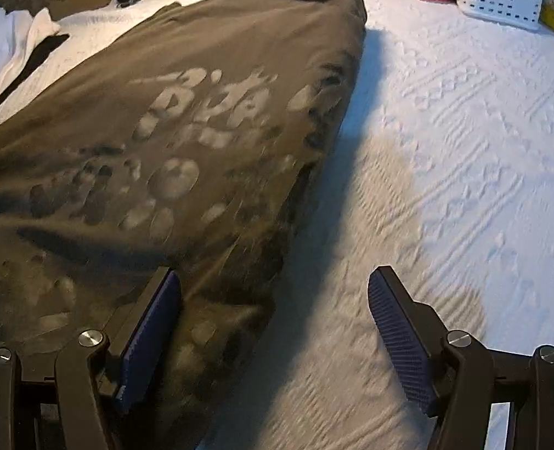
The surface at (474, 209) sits 141 mm from the camera.
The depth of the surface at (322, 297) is 130 mm.
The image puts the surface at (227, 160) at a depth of 149 mm.
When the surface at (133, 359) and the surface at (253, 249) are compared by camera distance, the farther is the surface at (253, 249).
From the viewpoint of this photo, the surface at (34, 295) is 121 mm away.
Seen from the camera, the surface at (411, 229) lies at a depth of 141 mm.
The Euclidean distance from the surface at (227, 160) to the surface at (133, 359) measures 98 mm.
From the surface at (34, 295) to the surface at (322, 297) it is 126 mm.
